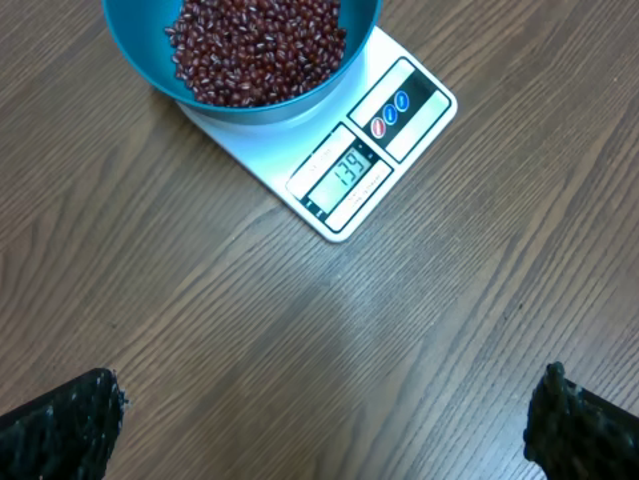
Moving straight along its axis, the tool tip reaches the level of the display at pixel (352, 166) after 25.0 cm.
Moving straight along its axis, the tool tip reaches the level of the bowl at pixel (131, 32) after 22.4 cm.
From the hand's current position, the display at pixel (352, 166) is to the right.
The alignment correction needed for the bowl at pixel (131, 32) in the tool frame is 12.4 cm left and 7.1 cm up.
